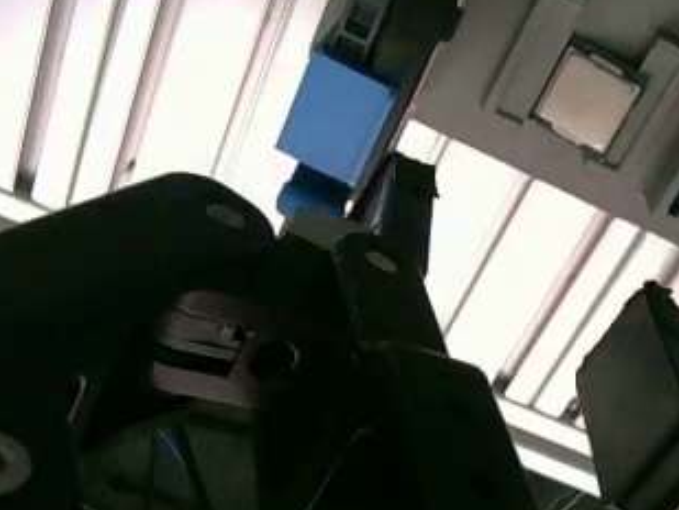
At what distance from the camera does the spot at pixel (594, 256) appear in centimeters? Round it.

38

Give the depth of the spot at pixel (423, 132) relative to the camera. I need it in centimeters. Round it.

37

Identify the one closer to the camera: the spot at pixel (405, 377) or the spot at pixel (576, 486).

spot at pixel (405, 377)

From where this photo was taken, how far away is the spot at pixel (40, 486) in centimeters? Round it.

7

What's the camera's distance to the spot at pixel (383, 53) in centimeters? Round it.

20

